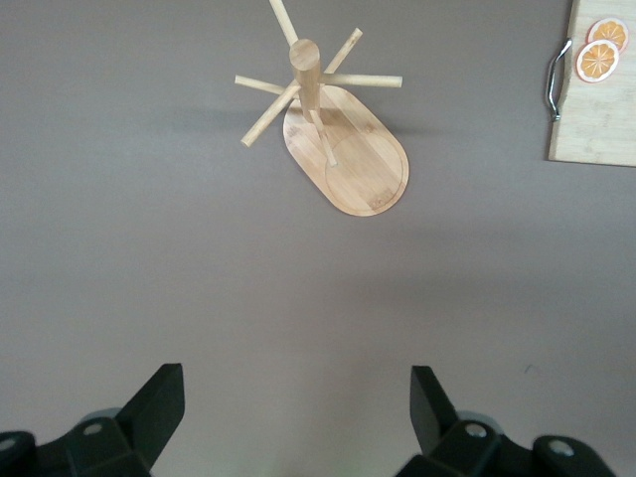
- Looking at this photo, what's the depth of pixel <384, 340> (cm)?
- 64.9 cm
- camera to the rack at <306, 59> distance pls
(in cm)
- 30.6 cm
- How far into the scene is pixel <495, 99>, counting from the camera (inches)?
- 23.2 in
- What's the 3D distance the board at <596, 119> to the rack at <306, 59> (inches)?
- 20.1 in
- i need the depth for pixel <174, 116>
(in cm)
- 59.0 cm
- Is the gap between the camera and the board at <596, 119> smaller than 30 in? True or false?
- True
